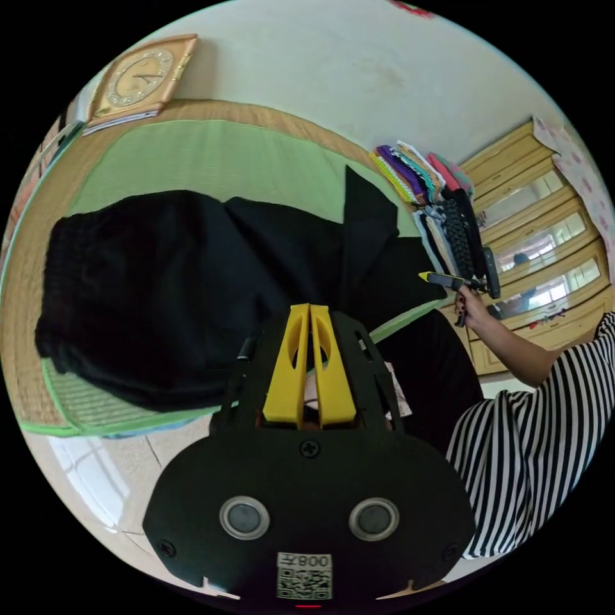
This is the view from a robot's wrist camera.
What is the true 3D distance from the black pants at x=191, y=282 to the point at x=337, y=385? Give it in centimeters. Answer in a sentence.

The straight-line distance between the black pants at x=191, y=282 and the point at x=337, y=385 is 19.9 centimeters.

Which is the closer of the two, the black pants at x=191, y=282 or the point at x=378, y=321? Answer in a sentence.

Comparing the black pants at x=191, y=282 with the point at x=378, y=321, the nearer to the camera is the black pants at x=191, y=282.

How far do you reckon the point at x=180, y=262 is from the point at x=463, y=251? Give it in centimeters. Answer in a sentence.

The distance separating the point at x=180, y=262 and the point at x=463, y=251 is roughly 95.4 centimeters.

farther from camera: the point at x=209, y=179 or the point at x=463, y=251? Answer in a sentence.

Of the point at x=209, y=179 and the point at x=463, y=251, the one farther from the camera is the point at x=463, y=251.

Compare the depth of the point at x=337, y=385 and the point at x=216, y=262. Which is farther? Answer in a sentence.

As for the point at x=337, y=385 and the point at x=216, y=262, the farther away is the point at x=216, y=262.

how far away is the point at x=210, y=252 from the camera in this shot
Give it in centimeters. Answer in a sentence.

The point at x=210, y=252 appears at a camera distance of 19.8 centimeters.

